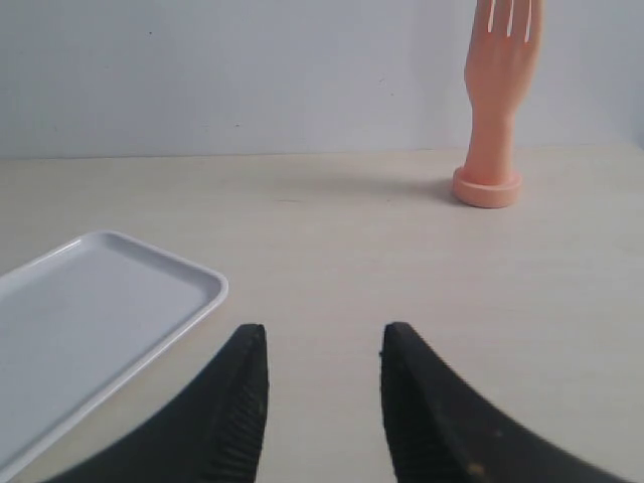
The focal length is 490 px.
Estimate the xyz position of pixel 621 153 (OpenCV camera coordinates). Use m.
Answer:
(0.399, -0.090, 0.664)

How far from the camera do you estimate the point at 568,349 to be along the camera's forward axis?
1.196 feet

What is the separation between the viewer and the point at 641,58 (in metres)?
0.626

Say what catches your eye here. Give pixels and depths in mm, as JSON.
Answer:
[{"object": "tray", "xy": [92, 313], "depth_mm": 413}]

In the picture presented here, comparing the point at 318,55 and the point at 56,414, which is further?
the point at 318,55

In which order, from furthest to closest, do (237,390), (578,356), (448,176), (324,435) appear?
(448,176)
(578,356)
(324,435)
(237,390)

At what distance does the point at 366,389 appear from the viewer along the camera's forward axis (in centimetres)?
33.8

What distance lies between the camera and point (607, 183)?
59.2cm

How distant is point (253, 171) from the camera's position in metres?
0.655

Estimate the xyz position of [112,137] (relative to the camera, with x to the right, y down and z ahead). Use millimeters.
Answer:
(-292, -118, 700)

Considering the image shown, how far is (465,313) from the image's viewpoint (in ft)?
1.313

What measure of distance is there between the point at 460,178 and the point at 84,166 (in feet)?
1.629

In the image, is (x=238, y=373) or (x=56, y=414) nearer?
(x=238, y=373)

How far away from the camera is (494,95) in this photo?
0.494m

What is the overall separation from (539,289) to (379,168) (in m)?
0.281

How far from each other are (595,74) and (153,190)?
57.6cm

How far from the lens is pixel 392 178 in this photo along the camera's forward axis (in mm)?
623

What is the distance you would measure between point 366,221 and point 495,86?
0.608 feet
